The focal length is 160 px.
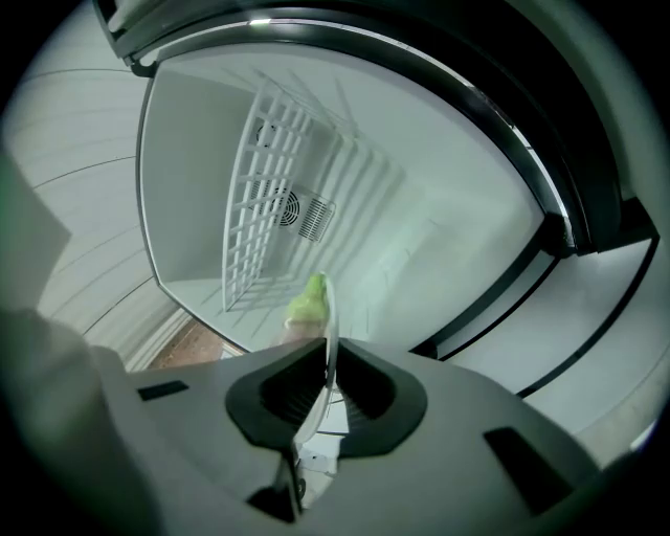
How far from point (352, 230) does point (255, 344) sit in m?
0.295

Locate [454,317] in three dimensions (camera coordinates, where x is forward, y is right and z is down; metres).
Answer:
(0.126, 0.116, 0.050)

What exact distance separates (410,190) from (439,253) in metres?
0.145

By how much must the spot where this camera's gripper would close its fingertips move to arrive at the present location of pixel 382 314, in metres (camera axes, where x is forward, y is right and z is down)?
(0.140, 0.086, 0.027)

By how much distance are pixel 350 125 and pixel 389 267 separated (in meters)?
0.254

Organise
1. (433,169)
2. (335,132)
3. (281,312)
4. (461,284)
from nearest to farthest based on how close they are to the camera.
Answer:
1. (461,284)
2. (433,169)
3. (335,132)
4. (281,312)

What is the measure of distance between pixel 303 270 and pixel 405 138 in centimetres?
34.5

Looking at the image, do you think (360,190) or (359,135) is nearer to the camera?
(359,135)

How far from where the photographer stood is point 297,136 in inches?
7.85

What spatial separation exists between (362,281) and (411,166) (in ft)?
0.852

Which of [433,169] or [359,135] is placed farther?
[359,135]

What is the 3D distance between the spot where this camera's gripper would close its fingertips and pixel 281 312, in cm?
25.9

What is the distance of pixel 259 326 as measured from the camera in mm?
289

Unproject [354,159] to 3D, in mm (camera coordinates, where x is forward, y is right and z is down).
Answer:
(256, 36, -193)

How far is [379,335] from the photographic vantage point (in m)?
0.221

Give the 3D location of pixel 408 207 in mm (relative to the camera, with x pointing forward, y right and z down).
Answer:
(275, 141, -110)

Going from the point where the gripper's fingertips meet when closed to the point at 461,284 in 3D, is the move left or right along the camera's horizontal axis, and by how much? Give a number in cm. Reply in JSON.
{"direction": "right", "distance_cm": 12.9}

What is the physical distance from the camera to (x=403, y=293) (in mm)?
220

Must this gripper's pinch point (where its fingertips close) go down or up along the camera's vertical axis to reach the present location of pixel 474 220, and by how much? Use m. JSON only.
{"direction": "up", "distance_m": 0.103}

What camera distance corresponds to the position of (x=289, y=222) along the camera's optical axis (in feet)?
1.088

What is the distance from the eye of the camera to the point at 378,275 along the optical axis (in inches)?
13.40

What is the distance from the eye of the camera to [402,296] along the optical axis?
0.713 ft

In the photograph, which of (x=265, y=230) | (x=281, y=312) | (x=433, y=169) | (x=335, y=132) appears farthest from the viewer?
(x=281, y=312)

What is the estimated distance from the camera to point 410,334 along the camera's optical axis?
0.164 meters

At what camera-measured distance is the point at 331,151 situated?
0.836 ft

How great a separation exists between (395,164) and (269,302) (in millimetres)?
379

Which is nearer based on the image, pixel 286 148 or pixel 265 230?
pixel 286 148
